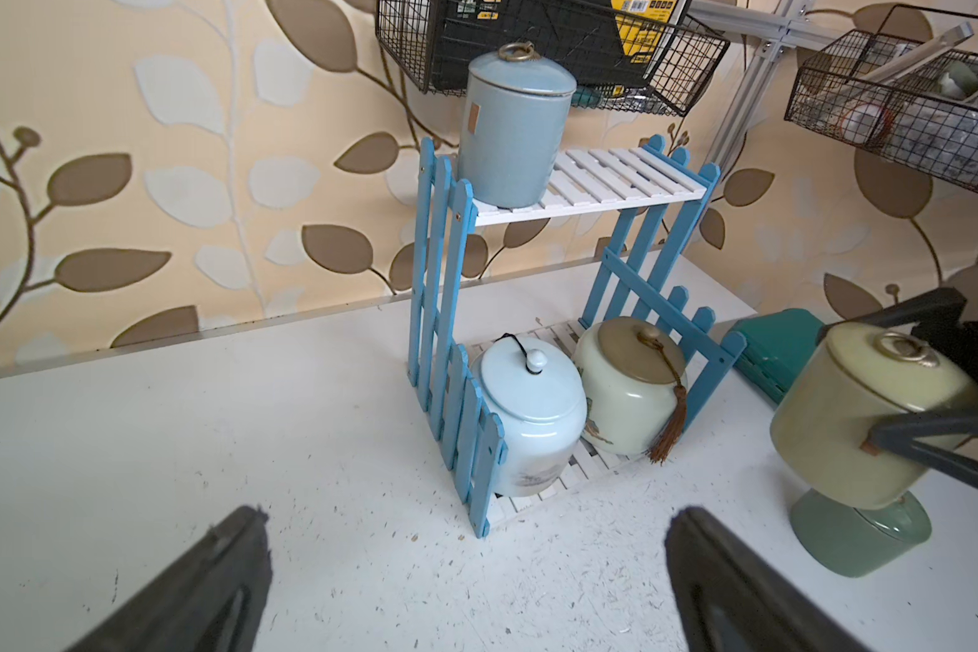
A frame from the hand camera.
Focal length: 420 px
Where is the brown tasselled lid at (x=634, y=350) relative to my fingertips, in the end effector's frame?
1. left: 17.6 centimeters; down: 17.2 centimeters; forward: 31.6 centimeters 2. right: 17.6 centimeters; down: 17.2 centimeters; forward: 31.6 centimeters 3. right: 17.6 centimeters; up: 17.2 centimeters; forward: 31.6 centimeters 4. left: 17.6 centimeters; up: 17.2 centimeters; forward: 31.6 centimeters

2. right: 17.6 centimeters; down: 17.2 centimeters; forward: 31.6 centimeters

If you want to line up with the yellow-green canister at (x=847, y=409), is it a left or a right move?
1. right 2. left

1. right

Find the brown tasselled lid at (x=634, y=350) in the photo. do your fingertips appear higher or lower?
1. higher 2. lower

2. lower

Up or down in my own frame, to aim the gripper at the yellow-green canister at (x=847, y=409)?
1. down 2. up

1. down

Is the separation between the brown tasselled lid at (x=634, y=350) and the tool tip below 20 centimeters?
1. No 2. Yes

1. No

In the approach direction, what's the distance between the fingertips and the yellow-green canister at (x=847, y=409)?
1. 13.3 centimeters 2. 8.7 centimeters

1. 13.3 centimeters

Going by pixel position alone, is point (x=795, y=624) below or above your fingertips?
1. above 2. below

2. below

